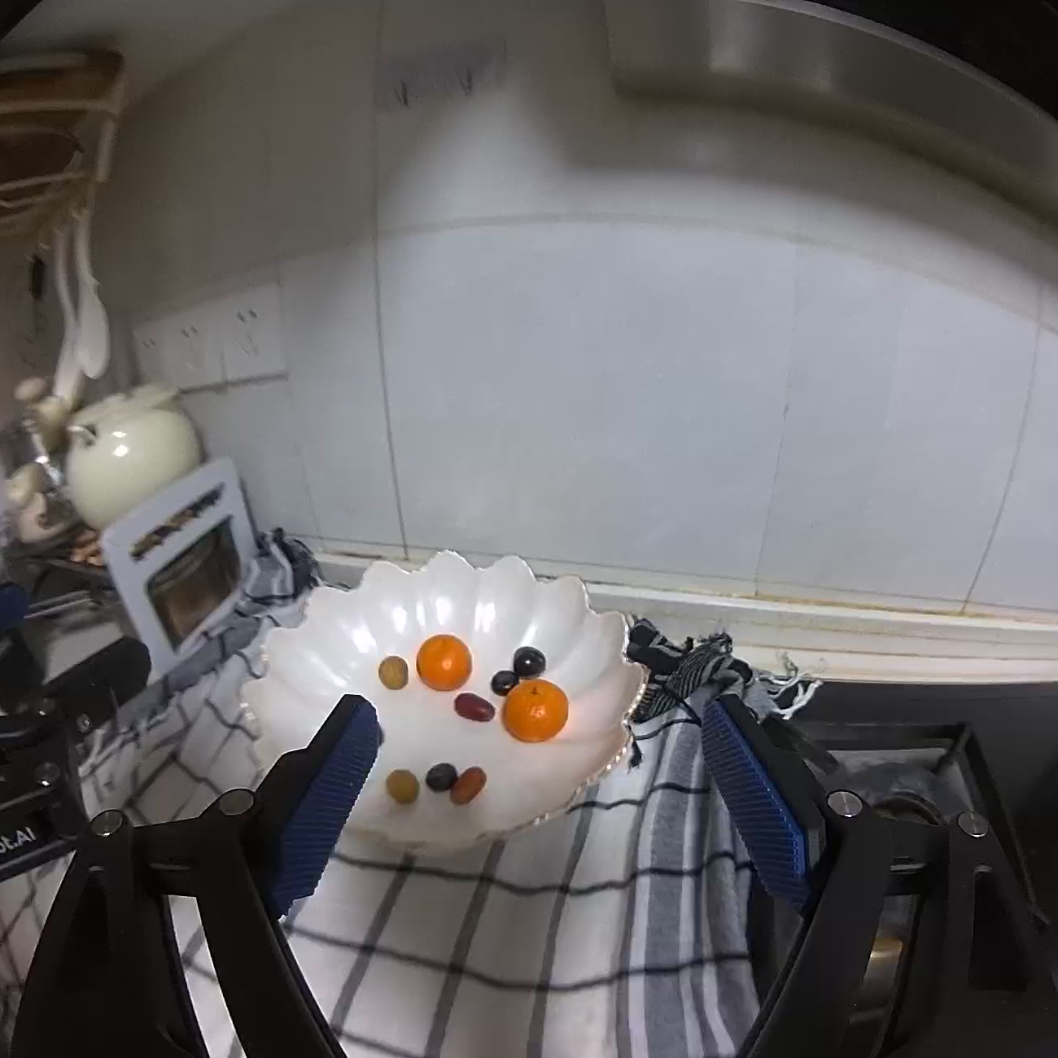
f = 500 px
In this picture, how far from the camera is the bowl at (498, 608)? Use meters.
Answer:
Its depth is about 0.443 m.
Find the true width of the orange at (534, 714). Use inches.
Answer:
Best guess: 1.8 in.
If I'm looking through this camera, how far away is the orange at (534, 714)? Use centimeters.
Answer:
Around 33.7 cm.
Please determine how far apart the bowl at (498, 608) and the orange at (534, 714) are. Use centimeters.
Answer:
About 12.8 cm, straight-line.
